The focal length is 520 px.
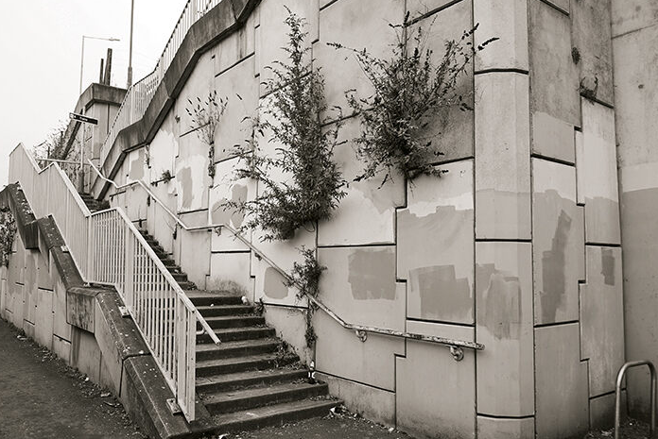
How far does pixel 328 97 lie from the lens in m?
6.05

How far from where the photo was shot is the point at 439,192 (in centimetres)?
475

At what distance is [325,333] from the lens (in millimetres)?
5821

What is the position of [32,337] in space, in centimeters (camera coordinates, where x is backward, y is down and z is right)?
(-885, 204, -512)

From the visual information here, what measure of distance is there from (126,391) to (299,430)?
1.77 m

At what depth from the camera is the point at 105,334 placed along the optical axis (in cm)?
564

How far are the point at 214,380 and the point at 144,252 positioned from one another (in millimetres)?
1501

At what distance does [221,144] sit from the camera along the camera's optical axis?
7958 mm

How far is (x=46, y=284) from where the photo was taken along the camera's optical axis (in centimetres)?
822

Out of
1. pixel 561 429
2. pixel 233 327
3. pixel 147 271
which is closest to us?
pixel 561 429

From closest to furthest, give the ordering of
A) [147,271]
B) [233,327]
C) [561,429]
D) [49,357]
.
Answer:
[561,429] → [147,271] → [233,327] → [49,357]

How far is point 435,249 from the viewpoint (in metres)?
4.72

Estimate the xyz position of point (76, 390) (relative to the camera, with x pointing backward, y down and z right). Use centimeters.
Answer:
(-601, 200, -296)

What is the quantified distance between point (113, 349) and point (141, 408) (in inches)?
40.7

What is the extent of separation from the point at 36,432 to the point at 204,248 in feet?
12.3

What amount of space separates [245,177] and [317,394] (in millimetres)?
3172

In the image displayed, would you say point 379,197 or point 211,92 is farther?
point 211,92

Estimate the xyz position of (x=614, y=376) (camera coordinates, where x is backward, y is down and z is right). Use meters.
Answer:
(-5.16, 1.55, 2.82)

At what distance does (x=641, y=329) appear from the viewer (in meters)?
5.22

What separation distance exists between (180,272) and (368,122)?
490 centimetres

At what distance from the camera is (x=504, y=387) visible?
418 cm

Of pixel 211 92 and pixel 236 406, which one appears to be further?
pixel 211 92

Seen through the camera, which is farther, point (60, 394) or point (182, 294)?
point (60, 394)
